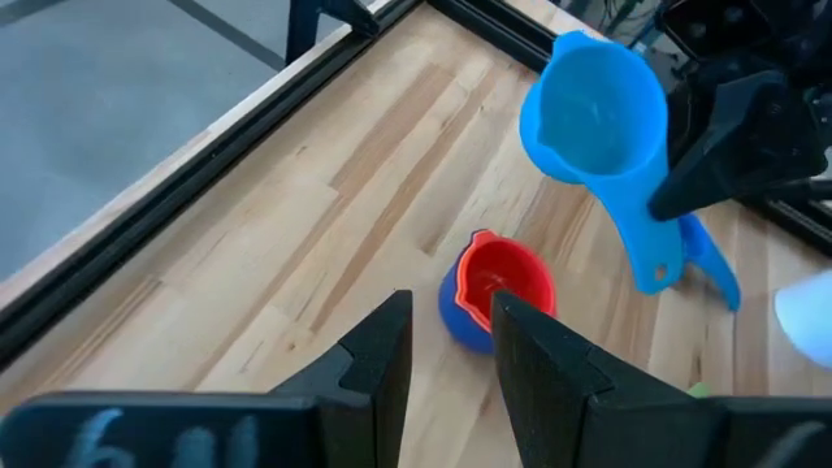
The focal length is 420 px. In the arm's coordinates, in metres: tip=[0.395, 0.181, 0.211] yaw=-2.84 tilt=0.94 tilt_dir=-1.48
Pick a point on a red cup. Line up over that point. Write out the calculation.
Red cup: at (507, 278)
Where the gripper would land: (348, 431)
Error right in the image ≈ 0.120 m
Error up in the image ≈ 0.119 m
Image right, in the arm's axes = (cos(yaw), sin(yaw)) = (cos(-2.84), sin(-2.84)) = (-0.955, -0.297)
Image up, in the arm's axes = (-sin(yaw), cos(yaw)) = (0.297, -0.955)
Move = error right * image right + error up * image up = 0.120 * (-0.955, -0.297) + 0.119 * (0.297, -0.955) = (-0.079, -0.149) m
New position = tip + move = (0.395, 0.181) + (-0.079, -0.149) = (0.316, 0.032) m
Distance to move = sqrt((-0.079)^2 + (-0.149)^2) = 0.169 m
Already lined up (within 0.02 m)? 0.169 >= 0.02, so no
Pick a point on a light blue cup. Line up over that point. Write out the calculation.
Light blue cup: at (597, 109)
Where the gripper would land: (348, 431)
Error right in the image ≈ 0.093 m
Error up in the image ≈ 0.132 m
Image right, in the arm's axes = (cos(yaw), sin(yaw)) = (cos(-2.84), sin(-2.84)) = (-0.955, -0.297)
Image up, in the arm's axes = (-sin(yaw), cos(yaw)) = (0.297, -0.955)
Move = error right * image right + error up * image up = 0.093 * (-0.955, -0.297) + 0.132 * (0.297, -0.955) = (-0.050, -0.154) m
New position = tip + move = (0.395, 0.181) + (-0.050, -0.154) = (0.345, 0.027) m
Distance to move = sqrt((-0.050)^2 + (-0.154)^2) = 0.162 m
Already lined up (within 0.02 m)? 0.162 >= 0.02, so no
